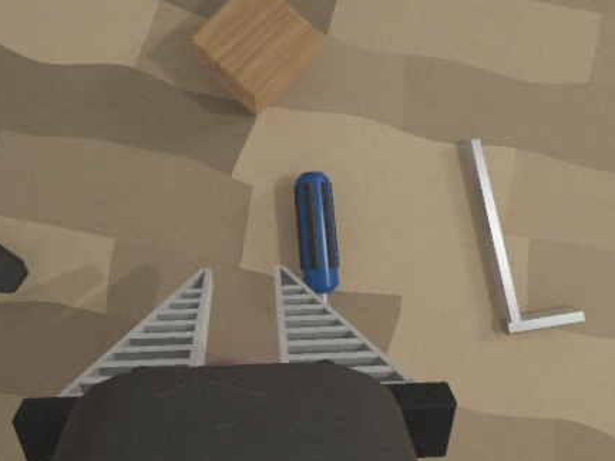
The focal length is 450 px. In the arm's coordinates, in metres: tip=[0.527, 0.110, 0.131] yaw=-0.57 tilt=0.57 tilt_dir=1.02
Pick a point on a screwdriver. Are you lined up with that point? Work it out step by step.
Screwdriver: pixel (316, 232)
Going straight down, the gripper lands at: (249, 264)
Gap right in the image ≈ 0.028 m
Gap up in the image ≈ 0.012 m
Image right, in the arm's axes = (cos(yaw), sin(yaw)) = (cos(-0.57), sin(-0.57)) = (0.842, -0.540)
Image up, in the arm's axes = (-sin(yaw), cos(yaw)) = (0.540, 0.842)
Move = gap right × image right + gap up × image up = 0.028 × (0.842, -0.540) + 0.012 × (0.540, 0.842) = (0.030, -0.005) m
New position = tip + move = (0.527, 0.110) + (0.030, -0.005) = (0.557, 0.105) m
Length of the move = √(0.030² + (-0.005)²) = 0.030 m
Lined up (within 0.02 m)? 0.030 ≥ 0.02, so no
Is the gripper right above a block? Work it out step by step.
Block: pixel (255, 44)
Going straight down, the gripper lands at: (249, 264)
Gap right in the image ≈ 0.005 m
Gap up in the image ≈ 0.088 m
Image right, in the arm's axes = (cos(yaw), sin(yaw)) = (cos(-0.57), sin(-0.57)) = (0.842, -0.540)
Image up, in the arm's axes = (-sin(yaw), cos(yaw)) = (0.540, 0.842)
Move = gap right × image right + gap up × image up = 0.005 × (0.842, -0.540) + 0.088 × (0.540, 0.842) = (0.052, 0.071) m
New position = tip + move = (0.527, 0.110) + (0.052, 0.071) = (0.579, 0.181) m
Length of the move = √(0.052² + 0.071²) = 0.088 m
Lined up (within 0.02 m)? 0.088 ≥ 0.02, so no
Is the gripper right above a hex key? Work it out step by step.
Hex key: pixel (500, 258)
Going straight down, the gripper lands at: (249, 264)
Gap right in the image ≈ 0.106 m
Gap up in the image ≈ 0.000 m
Image right, in the arm's axes = (cos(yaw), sin(yaw)) = (cos(-0.57), sin(-0.57)) = (0.842, -0.540)
Image up, in the arm's axes = (-sin(yaw), cos(yaw)) = (0.540, 0.842)
Move = gap right × image right + gap up × image up = 0.106 × (0.842, -0.540) + 0.000 × (0.540, 0.842) = (0.089, -0.057) m
New position = tip + move = (0.527, 0.110) + (0.089, -0.057) = (0.616, 0.053) m
Length of the move = √(0.089² + (-0.057)²) = 0.106 m
Lined up (within 0.02 m)? 0.106 ≥ 0.02, so no
